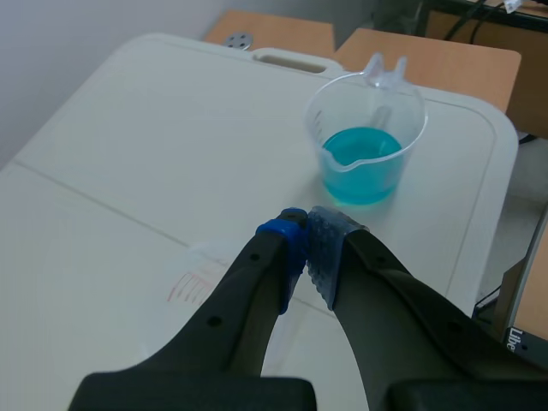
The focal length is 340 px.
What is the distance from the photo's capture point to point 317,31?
0.823 m

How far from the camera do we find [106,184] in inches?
15.43

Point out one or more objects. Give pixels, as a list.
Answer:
- blue beaker (366, 150)

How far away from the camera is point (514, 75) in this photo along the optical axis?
0.645 meters

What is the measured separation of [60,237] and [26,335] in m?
0.102

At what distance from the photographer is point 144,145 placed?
1.346 ft

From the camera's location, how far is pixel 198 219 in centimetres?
34.7

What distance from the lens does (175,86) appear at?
17.76 inches

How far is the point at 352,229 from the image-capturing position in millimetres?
106

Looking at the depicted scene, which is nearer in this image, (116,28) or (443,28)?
(116,28)

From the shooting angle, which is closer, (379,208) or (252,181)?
(379,208)

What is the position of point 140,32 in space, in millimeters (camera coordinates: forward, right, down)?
(705, -287, -381)

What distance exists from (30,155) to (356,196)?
0.425m

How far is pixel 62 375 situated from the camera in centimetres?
29.6

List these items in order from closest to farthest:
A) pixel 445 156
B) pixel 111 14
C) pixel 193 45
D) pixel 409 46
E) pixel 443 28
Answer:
pixel 445 156 → pixel 193 45 → pixel 111 14 → pixel 409 46 → pixel 443 28

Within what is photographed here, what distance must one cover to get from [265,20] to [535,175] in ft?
3.123

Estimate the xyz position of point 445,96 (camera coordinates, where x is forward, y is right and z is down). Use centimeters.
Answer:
(36.3, 18.3, -12.6)

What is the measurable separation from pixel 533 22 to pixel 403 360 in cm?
94.4
